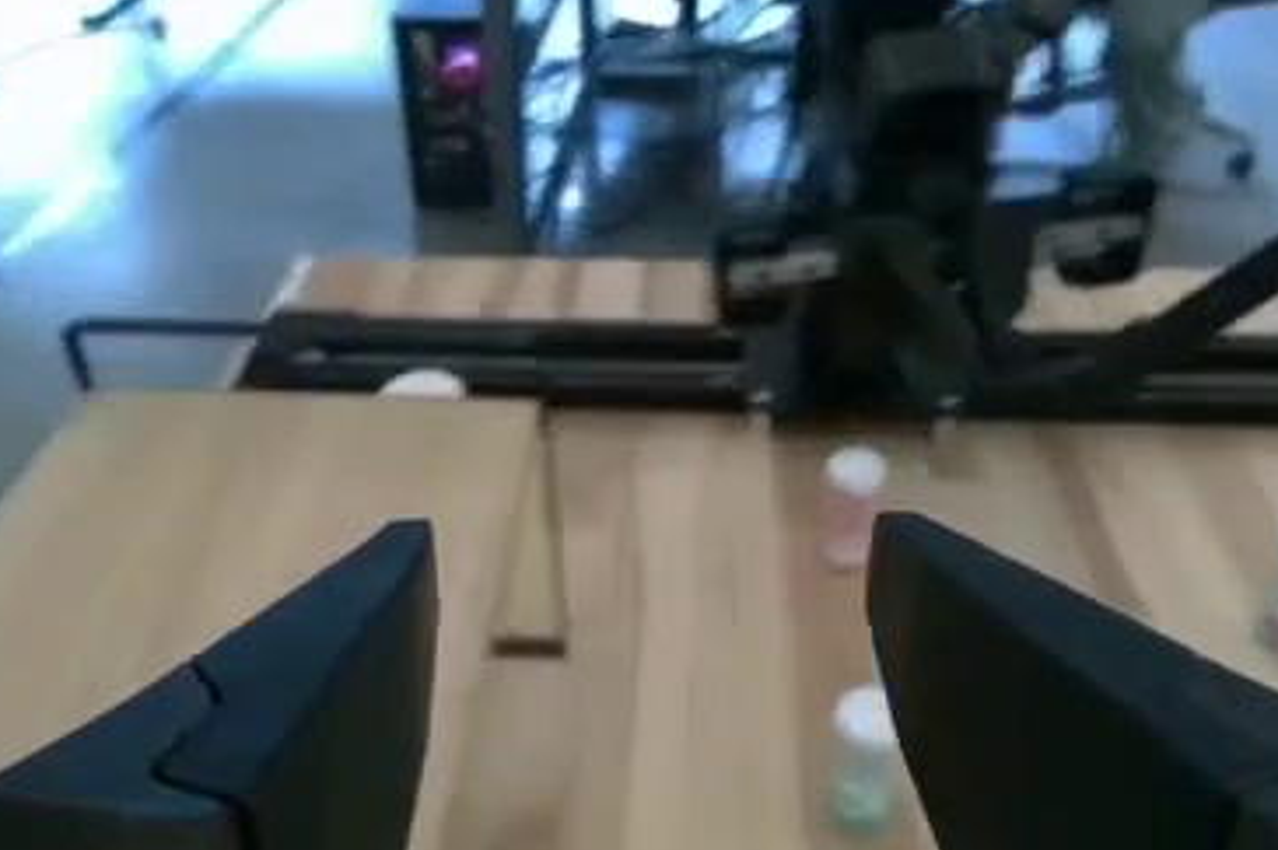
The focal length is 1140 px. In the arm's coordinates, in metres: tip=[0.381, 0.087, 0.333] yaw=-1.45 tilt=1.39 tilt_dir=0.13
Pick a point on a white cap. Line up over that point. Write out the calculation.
White cap: pixel (859, 715)
Going straight down, the gripper lands: below the picture
Gap right in the picture ≈ 0.095 m
Gap up in the picture ≈ 0.222 m
Picture right, in the arm's axes = (cos(yaw), sin(yaw)) = (cos(-1.45), sin(-1.45)) = (0.121, -0.993)
Picture up, in the arm's axes = (-sin(yaw), cos(yaw)) = (0.993, 0.121)
Move = gap right × picture right + gap up × picture up = 0.095 × (0.121, -0.993) + 0.222 × (0.993, 0.121) = (0.232, -0.067) m
New position = tip + move = (0.381, 0.087) + (0.232, -0.067) = (0.613, 0.020) m
Distance to move = √(0.232² + (-0.067)²) = 0.241 m
Lined up before moving (within 0.02 m)? 0.241 ≥ 0.02, so no
